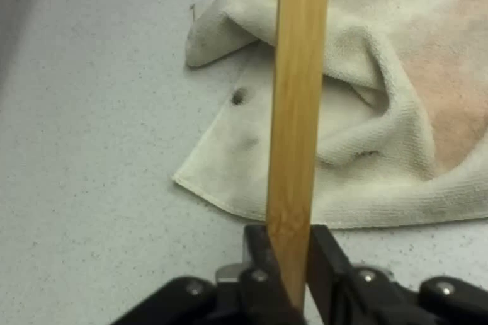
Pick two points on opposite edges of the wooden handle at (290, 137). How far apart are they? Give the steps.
Real size ≈ 1.5 cm
Edge pixels: (271, 136), (316, 139)
Size in the image = sqrt((316 - 271)^2 + (139 - 136)^2) = 45 px
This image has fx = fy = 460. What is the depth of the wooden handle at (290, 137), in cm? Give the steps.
Depth = focal length * real size / size in the image = 460 * 1.5 / 45 = 15.3 cm
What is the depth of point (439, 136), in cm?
28.1
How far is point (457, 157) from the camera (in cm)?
27.3
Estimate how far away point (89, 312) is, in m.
0.34
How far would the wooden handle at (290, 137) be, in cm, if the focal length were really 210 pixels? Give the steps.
Depth = focal length * real size / size in the image = 210 * 1.5 / 45 = 7.0 cm
